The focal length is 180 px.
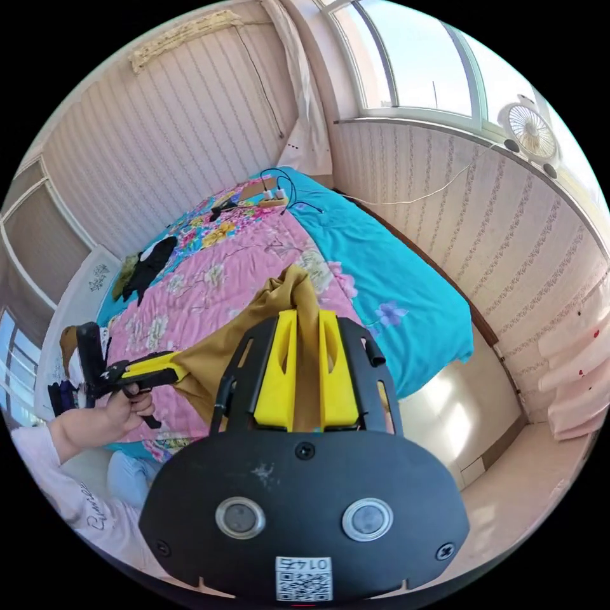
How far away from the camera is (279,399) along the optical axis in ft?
0.213

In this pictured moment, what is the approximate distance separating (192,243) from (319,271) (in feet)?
3.098

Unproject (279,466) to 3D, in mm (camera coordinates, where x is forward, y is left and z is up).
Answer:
(40, 8, -44)

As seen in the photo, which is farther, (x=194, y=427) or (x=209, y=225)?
(x=209, y=225)

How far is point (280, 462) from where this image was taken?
41 mm

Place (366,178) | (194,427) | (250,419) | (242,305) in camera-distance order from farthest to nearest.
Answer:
(366,178)
(242,305)
(194,427)
(250,419)

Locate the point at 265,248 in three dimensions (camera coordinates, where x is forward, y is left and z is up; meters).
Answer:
(0.674, 0.162, 0.252)

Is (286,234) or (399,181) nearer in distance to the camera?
(286,234)

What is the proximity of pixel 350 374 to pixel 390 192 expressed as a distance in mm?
1415

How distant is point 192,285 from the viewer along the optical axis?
0.688 metres

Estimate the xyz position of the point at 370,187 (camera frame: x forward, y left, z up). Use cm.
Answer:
(118.9, -51.7, 100.9)

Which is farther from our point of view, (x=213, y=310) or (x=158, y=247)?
(x=158, y=247)

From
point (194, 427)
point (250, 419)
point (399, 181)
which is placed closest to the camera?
point (250, 419)

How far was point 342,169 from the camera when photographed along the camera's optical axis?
1.363m

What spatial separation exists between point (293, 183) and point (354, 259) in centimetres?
85.9

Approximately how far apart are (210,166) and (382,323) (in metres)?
2.065

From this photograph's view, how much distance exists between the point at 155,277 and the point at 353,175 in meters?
1.757

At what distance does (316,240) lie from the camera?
2.013 ft

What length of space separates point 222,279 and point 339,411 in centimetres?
70.5

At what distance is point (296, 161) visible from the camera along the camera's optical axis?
134.4 centimetres

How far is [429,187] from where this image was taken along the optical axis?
702 millimetres

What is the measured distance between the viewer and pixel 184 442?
1.232 ft

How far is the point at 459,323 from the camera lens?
331 millimetres
